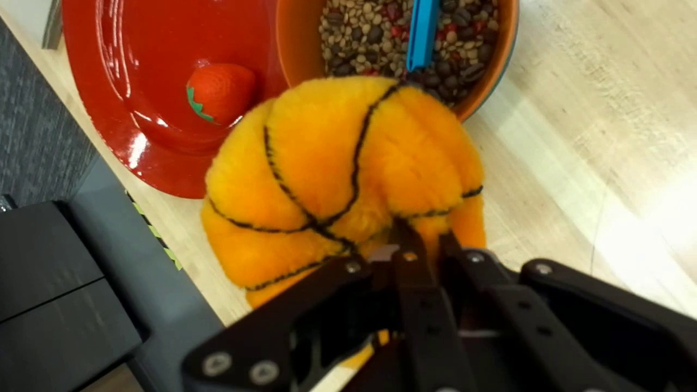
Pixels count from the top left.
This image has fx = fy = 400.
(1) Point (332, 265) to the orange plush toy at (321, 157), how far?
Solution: 1.5 inches
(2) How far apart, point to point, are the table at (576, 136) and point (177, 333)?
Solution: 87.8 inches
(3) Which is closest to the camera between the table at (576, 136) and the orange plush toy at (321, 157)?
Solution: The orange plush toy
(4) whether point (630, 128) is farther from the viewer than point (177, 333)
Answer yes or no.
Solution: No
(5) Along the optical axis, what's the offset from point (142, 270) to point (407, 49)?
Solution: -72.7 inches
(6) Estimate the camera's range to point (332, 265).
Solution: 4.7 inches
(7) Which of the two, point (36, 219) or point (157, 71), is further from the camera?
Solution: Point (36, 219)
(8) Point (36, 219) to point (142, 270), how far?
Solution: 23.4 inches
